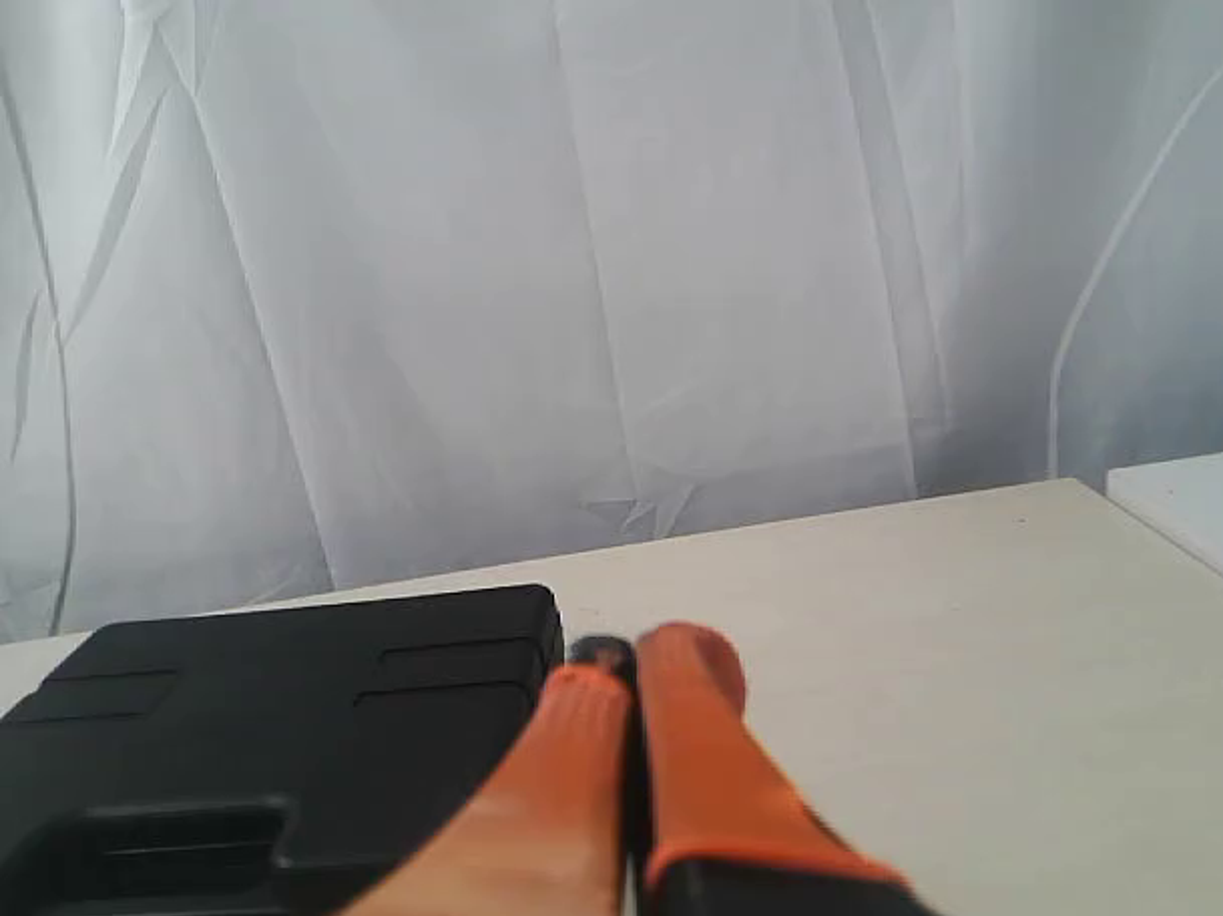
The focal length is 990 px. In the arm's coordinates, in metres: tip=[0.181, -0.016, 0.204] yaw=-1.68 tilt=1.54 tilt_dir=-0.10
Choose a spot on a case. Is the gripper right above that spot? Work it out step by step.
Case: pixel (264, 754)
Where the gripper would land: below the picture
Gap right in the picture: about -0.189 m
Gap up in the picture: about 0.255 m
Picture right, in the arm's axes = (cos(yaw), sin(yaw)) = (cos(-1.68), sin(-1.68)) = (-0.109, -0.994)
Picture up, in the arm's axes = (-sin(yaw), cos(yaw)) = (0.994, -0.109)
Move = gap right * picture right + gap up * picture up = -0.189 * (-0.109, -0.994) + 0.255 * (0.994, -0.109) = (0.274, 0.160) m
New position = tip + move = (0.181, -0.016) + (0.274, 0.160) = (0.455, 0.144) m
Distance to move = sqrt(0.274^2 + 0.160^2) = 0.317 m
Lined up (within 0.02 m)? 0.317 >= 0.02, so no
